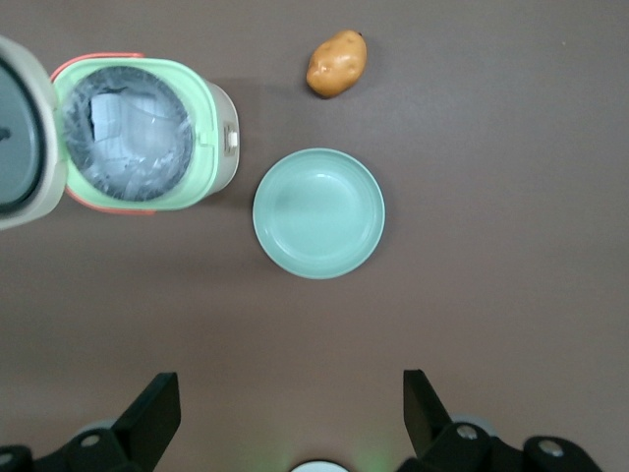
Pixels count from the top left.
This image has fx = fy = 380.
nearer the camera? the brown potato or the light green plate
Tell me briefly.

Should be the brown potato.

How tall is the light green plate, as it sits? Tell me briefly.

I'd say 1.7 centimeters.

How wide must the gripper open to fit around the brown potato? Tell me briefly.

Roughly 9.0 centimeters.

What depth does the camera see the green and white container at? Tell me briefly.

Looks like 40.1 centimeters.

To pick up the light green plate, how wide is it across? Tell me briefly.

Approximately 19.9 centimeters.

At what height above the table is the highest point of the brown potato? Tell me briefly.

Its top is 5.5 centimeters up.

